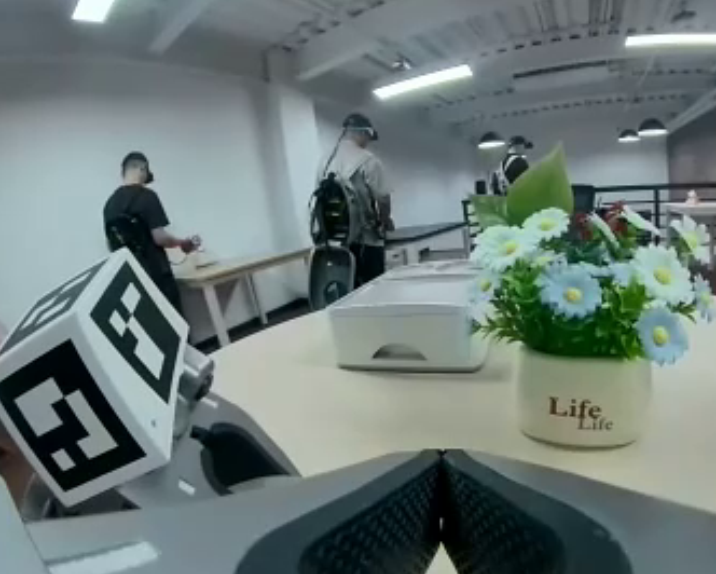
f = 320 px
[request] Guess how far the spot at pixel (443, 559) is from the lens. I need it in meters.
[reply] 0.152 m
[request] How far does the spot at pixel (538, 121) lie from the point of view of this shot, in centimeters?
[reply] 434.5 cm
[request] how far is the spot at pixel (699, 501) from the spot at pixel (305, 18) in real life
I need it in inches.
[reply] 152.2 in
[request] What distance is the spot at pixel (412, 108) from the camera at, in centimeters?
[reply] 510.5 cm
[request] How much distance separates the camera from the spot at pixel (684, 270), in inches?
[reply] 4.6 in
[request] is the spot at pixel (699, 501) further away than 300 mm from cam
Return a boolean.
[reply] False
